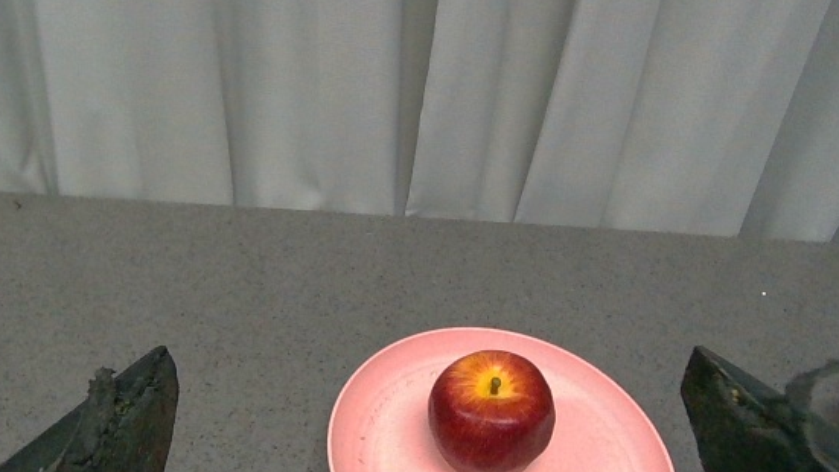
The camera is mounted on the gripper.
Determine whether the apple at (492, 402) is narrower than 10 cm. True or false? true
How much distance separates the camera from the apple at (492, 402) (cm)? 37.1
